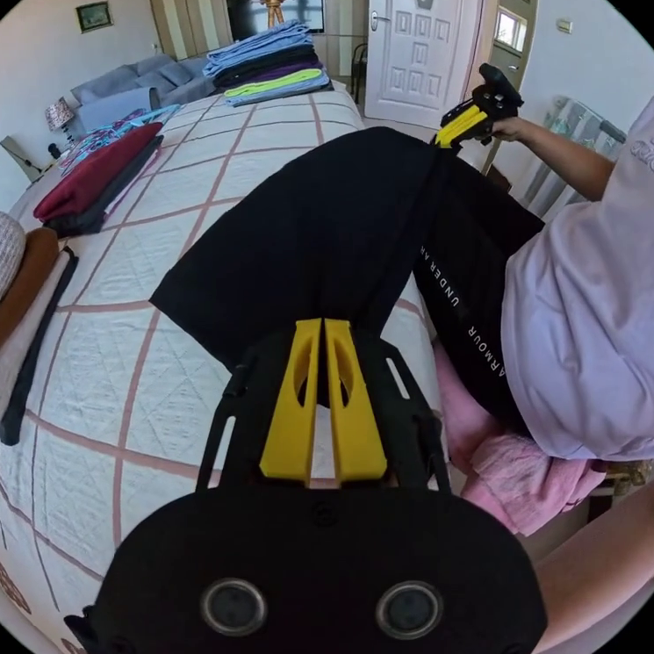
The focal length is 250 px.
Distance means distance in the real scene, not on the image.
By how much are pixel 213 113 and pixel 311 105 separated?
16.33 inches

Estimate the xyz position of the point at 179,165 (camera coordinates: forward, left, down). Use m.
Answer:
(0.501, 0.391, -0.436)

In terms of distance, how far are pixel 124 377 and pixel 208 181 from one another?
431 mm

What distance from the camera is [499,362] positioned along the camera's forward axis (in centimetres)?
34.4

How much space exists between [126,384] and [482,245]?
63.4 cm

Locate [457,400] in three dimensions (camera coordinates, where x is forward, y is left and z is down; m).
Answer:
(0.453, -0.269, 0.150)

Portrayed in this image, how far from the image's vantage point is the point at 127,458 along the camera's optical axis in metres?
0.212

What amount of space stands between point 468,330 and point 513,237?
255 millimetres

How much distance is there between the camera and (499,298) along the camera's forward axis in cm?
36.4

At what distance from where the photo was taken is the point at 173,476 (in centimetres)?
20.8

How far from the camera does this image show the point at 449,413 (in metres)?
0.462

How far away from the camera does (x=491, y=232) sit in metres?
0.434

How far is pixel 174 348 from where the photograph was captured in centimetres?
27.5

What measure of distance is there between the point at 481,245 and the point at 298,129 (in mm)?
568

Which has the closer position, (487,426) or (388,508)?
(388,508)

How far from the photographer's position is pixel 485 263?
0.396 m

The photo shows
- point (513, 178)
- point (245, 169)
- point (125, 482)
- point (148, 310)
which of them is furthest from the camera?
point (513, 178)

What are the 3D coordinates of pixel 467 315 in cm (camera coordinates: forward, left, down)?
(39.5, -24.8, -2.0)

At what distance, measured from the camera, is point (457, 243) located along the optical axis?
0.426 metres

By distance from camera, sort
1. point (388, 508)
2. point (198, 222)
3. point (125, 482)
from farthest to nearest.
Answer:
1. point (198, 222)
2. point (125, 482)
3. point (388, 508)

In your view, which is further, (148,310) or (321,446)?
(148,310)

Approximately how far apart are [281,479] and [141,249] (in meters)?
0.478

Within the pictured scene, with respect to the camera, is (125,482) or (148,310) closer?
(125,482)
